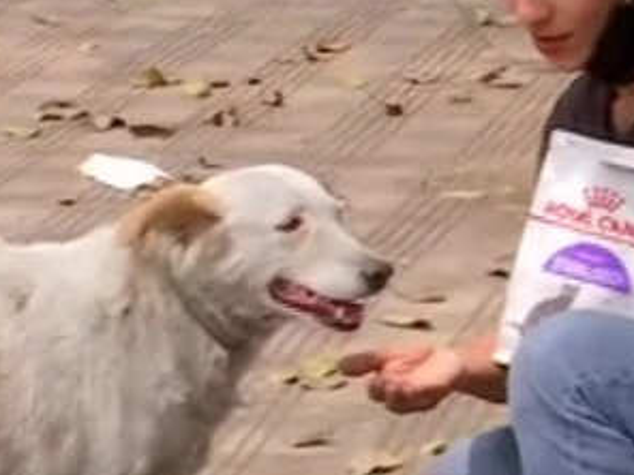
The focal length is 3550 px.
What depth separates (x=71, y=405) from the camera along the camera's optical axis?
16.2 feet

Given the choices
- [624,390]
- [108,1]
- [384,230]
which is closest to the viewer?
[624,390]

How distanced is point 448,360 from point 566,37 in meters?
0.50

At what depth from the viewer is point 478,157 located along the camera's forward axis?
29.7ft

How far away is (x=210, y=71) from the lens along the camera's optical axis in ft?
33.5

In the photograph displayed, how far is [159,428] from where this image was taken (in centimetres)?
495

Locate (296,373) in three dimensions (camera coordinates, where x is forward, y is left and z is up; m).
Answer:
(7.09, 0.04, -0.27)

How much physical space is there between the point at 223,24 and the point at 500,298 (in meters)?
3.56

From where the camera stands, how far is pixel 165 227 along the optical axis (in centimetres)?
495

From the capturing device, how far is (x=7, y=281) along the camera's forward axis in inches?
198

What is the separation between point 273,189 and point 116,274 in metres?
0.26

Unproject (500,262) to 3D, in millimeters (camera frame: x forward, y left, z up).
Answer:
(7936, -409, -55)

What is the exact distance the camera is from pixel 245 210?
4902mm

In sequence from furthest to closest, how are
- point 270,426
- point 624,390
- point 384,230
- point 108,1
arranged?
point 108,1
point 384,230
point 270,426
point 624,390

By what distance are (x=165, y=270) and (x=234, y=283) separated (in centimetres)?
10

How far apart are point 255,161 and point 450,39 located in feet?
6.22

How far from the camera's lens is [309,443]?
6.63 metres

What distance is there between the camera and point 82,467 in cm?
495

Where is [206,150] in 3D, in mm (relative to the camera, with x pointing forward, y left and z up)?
(9125, 283, 223)

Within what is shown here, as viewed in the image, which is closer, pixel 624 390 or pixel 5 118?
pixel 624 390

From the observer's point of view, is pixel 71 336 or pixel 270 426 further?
pixel 270 426

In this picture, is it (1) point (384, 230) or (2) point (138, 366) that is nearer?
(2) point (138, 366)

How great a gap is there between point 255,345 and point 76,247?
0.30 metres
